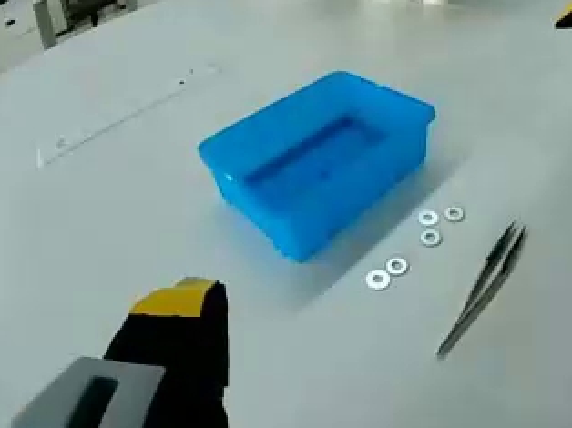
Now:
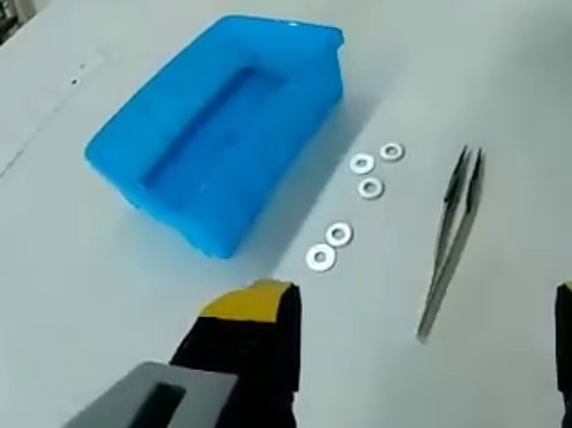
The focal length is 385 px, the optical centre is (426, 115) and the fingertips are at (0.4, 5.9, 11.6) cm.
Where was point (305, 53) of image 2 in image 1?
[400, 120]
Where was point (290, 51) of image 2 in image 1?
[388, 116]
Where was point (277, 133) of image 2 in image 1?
[368, 179]
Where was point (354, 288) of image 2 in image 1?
[398, 309]
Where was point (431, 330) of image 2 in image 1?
[449, 351]
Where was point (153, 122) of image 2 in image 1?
[262, 140]
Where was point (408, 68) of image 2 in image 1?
[484, 149]
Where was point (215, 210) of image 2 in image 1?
[303, 222]
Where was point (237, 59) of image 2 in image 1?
[342, 109]
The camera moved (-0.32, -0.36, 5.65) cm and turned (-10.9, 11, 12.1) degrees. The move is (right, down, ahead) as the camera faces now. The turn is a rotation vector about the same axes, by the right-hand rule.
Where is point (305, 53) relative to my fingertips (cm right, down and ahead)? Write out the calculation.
In image 1: (400, 120)
Lens distortion: too large to triangulate
Depth by eye ≈ 27.1 cm
Right of the camera ≈ -8.9 cm
Down from the camera ≈ -4.5 cm
Offset = (right, down, depth) − fingertips = (-8.9, -4.5, 27.1) − (0.4, 5.9, 11.6) = (-9.3, -10.4, 15.5) cm
Between the fingers? no
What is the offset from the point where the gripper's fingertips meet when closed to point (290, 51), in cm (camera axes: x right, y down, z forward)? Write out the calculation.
In image 1: (388, 116)
Lens distortion: too large to triangulate
Depth by eye ≈ 27.7 cm
Right of the camera ≈ -10.3 cm
Down from the camera ≈ -4.8 cm
Offset = (right, down, depth) − fingertips = (-10.3, -4.8, 27.7) − (0.4, 5.9, 11.6) = (-10.7, -10.7, 16.1) cm
Between the fingers? no
